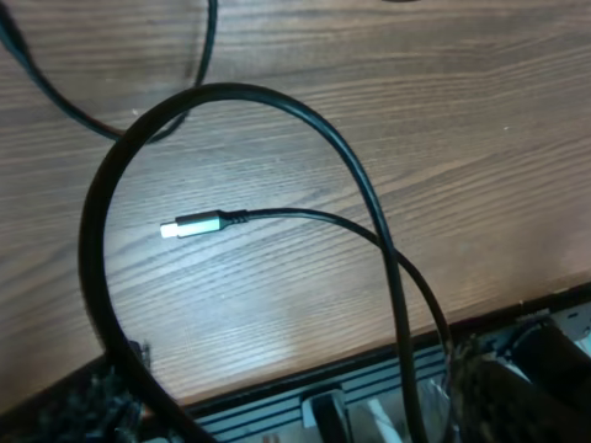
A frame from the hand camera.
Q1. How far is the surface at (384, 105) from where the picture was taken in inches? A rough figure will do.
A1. Estimated at 11 inches.

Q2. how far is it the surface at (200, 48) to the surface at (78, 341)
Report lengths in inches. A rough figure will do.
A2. The distance is about 10 inches.

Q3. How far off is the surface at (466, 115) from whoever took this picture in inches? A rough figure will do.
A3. 12 inches from the camera.

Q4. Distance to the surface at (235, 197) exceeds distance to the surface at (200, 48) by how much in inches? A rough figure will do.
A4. The surface at (235, 197) is 2 inches farther back.

